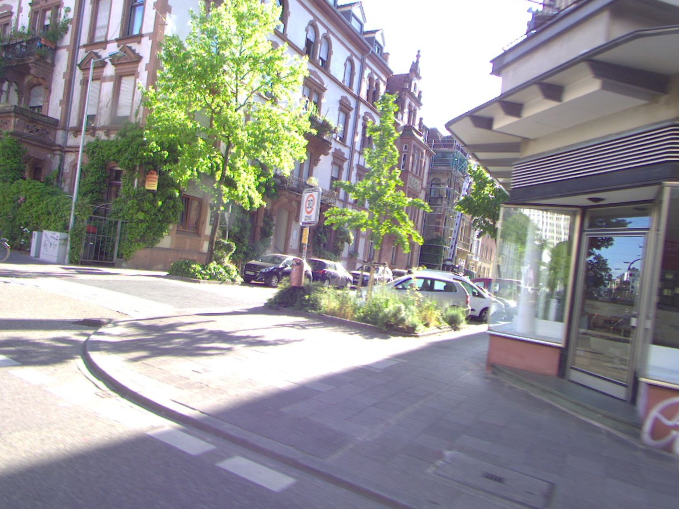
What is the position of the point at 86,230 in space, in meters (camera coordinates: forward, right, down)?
(16.43, -8.96, -0.80)

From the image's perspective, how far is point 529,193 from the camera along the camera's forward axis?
7137mm

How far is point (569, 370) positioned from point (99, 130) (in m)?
19.8

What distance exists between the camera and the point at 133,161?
1783 centimetres

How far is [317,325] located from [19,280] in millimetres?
7730

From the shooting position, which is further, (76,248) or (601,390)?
(76,248)

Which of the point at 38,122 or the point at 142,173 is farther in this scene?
the point at 38,122

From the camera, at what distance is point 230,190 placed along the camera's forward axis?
18.8 m

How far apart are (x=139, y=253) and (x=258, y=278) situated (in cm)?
498

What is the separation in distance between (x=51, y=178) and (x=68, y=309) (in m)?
15.1

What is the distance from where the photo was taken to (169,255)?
19951mm

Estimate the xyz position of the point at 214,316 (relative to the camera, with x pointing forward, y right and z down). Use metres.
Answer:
(9.85, -2.64, 1.26)

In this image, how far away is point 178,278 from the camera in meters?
17.2

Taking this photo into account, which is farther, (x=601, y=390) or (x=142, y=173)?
(x=142, y=173)

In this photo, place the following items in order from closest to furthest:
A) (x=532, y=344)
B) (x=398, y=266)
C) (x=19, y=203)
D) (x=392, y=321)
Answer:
(x=532, y=344) < (x=392, y=321) < (x=19, y=203) < (x=398, y=266)

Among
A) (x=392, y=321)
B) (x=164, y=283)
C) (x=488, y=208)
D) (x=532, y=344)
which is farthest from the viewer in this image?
(x=488, y=208)

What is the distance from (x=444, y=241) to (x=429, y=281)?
130 ft

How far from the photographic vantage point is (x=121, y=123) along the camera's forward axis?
65.7 feet

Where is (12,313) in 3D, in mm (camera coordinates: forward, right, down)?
(7606, -5390, 942)

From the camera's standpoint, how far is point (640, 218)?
10885 mm

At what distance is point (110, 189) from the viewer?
777 inches

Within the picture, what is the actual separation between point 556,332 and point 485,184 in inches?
906

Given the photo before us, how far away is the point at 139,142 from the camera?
58.4 ft
